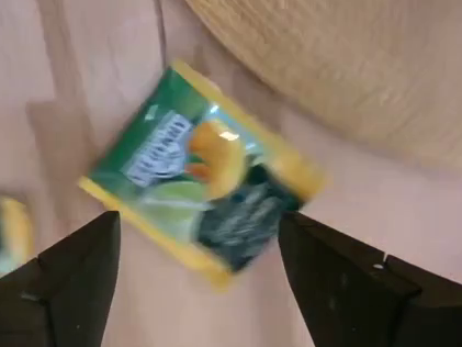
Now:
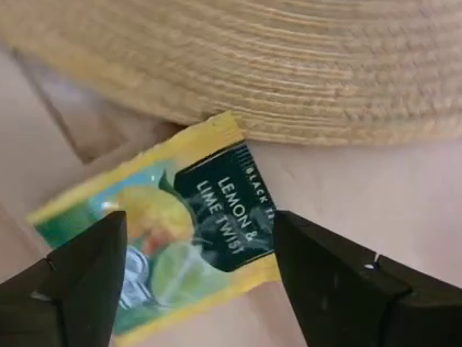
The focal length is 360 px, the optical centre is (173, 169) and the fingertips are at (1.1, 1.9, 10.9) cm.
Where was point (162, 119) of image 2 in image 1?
[245, 66]
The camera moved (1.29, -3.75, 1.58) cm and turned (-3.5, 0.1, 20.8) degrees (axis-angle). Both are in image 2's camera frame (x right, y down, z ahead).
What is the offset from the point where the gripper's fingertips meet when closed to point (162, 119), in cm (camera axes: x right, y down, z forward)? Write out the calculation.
Same point in image 1: (245, 66)
Lens distortion: small
Corrected for the turn = (245, 66) rotated by (3.5, -0.1, -20.8) degrees = (200, 23)
Parallax in y = 23 - 119 = -96 px
Pixels from centre = 23 - 169 = -146 px
Depth = (focal length * move down - pixels from centre * move ahead) / parallax = (360 * (-3.75) - (-146) * 1.58) / (-96) = (-1350 - (-230.68)) / (-96) = -1119.32 / (-96) = 11.7 cm
Right of the camera = (x - centre x) * depth / focal length = (162 - 173) * 11.7 / 360 = -0.4 cm
Down from the camera = (y - centre y) * depth / focal length = (119 - 169) * 11.7 / 360 = -1.6 cm
From the fingertips = (right, down, depth) - fingertips = (-0.4, -1.6, 11.7) - (1.1, 1.9, 10.9) = (-1.5, -3.5, 0.8) cm
Between the fingers? no
